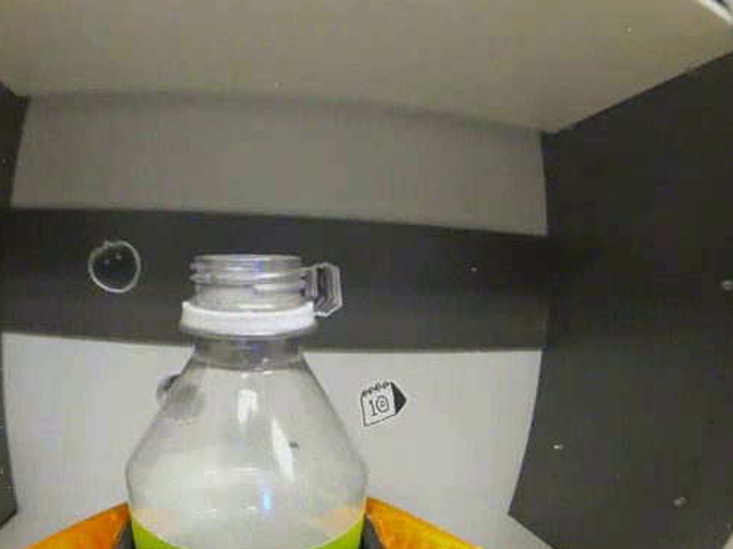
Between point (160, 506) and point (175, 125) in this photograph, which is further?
point (175, 125)

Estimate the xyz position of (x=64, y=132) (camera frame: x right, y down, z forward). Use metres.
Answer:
(-0.236, -0.136, 0.309)

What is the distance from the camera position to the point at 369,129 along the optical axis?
0.383 meters

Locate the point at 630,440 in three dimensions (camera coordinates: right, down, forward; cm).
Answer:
(19.9, 12.8, 28.6)

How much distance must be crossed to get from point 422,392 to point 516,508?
0.181m

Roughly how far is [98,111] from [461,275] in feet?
1.111

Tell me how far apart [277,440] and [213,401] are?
1.8cm

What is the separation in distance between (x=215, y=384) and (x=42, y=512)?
35.2 centimetres

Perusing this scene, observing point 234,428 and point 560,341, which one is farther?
point 560,341

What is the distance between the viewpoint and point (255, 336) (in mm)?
100

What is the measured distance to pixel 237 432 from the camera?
9.8cm

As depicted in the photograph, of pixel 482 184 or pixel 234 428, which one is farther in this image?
pixel 482 184

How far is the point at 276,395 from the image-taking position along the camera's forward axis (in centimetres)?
10.4

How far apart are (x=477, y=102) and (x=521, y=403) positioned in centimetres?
29.7

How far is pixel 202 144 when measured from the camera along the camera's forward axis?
0.342 m

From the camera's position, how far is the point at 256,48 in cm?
27.4

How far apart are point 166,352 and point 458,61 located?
12.54 inches

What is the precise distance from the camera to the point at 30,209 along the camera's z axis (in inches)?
11.72

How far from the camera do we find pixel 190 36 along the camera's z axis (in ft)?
0.818

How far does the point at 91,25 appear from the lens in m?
0.215

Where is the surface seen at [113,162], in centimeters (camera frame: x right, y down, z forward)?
(-19.2, -10.3, 32.0)

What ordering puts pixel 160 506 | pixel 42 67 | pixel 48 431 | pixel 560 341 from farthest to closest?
1. pixel 560 341
2. pixel 48 431
3. pixel 42 67
4. pixel 160 506

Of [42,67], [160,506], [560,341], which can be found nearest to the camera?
[160,506]
